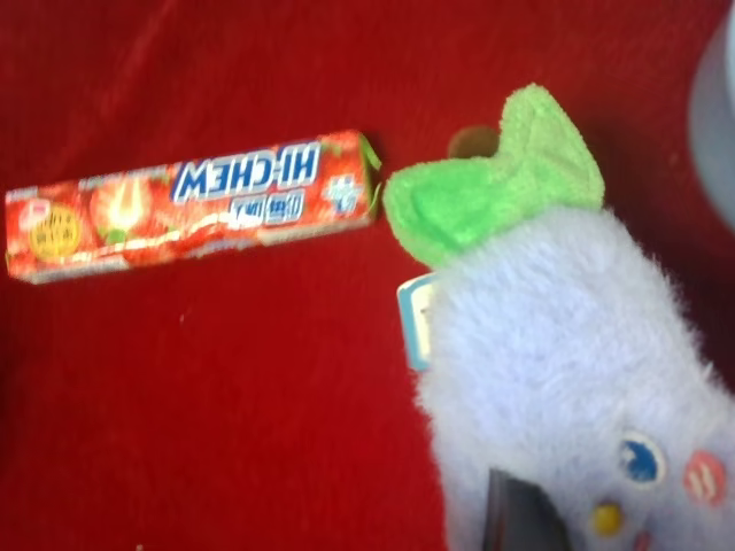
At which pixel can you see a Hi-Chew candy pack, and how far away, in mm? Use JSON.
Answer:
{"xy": [188, 204], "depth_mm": 235}

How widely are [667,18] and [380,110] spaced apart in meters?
0.106

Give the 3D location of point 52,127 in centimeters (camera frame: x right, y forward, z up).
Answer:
(-12.0, 26.2, 5.7)

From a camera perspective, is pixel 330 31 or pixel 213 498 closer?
pixel 213 498

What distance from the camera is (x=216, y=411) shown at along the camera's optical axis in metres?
0.237

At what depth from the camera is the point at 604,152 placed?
9.54 inches

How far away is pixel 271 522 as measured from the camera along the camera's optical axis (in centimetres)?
23.0

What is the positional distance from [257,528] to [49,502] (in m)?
0.072

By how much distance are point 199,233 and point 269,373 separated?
0.174 ft

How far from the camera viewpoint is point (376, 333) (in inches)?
9.35

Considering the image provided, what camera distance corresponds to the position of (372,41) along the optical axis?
10.13 inches

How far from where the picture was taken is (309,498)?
0.230 metres

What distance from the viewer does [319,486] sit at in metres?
0.230

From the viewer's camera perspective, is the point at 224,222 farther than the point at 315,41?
No

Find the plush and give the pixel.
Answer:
[563, 379]

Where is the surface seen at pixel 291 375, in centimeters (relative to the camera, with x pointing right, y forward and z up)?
(-2.8, 23.7, -3.3)

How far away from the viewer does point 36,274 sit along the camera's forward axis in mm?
241

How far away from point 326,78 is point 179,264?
86 mm
